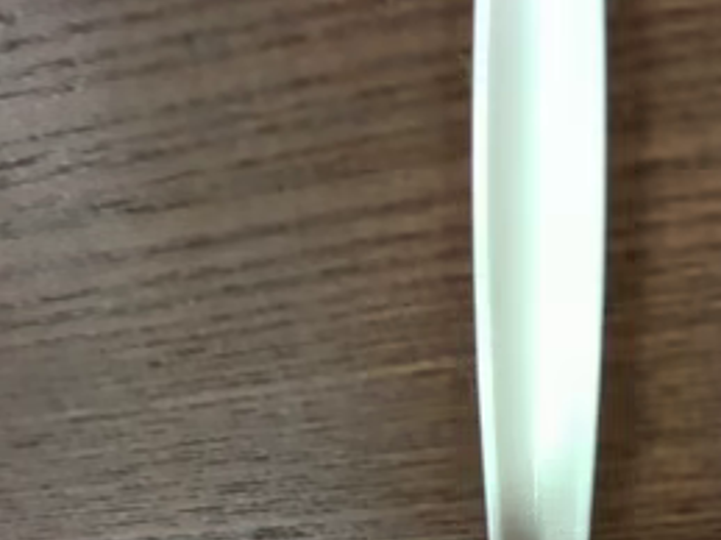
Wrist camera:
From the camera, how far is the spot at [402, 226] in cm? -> 8.4 centimetres
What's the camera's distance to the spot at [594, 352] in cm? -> 8.2 centimetres
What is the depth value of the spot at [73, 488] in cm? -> 10.1 centimetres
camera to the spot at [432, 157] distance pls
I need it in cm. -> 8.2 centimetres
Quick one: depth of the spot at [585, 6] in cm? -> 7.4 centimetres
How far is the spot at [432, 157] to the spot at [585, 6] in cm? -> 1.9 centimetres
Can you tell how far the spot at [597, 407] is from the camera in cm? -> 8.4 centimetres
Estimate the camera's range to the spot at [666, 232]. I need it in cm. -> 7.8 centimetres
